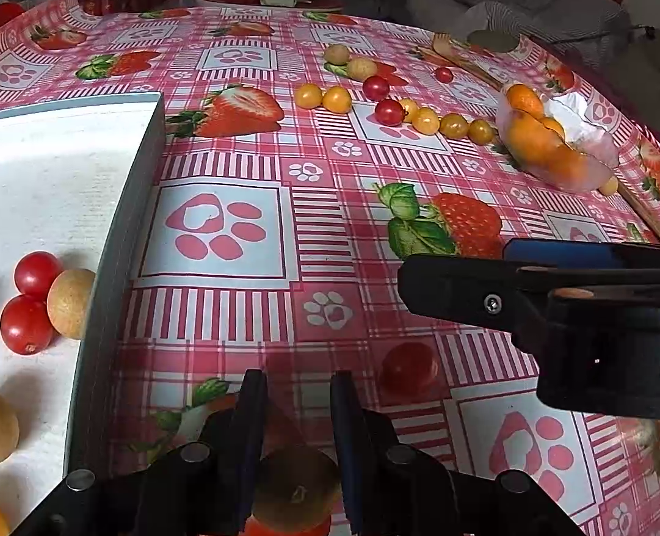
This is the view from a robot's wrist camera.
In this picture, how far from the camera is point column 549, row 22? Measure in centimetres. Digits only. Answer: 145.2
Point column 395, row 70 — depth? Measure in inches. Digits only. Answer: 14.5
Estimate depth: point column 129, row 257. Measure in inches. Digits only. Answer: 5.4
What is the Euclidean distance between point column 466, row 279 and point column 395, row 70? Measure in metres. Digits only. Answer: 0.351
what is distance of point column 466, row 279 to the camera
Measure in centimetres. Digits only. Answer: 9.7
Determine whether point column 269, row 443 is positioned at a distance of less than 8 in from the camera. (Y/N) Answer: Y
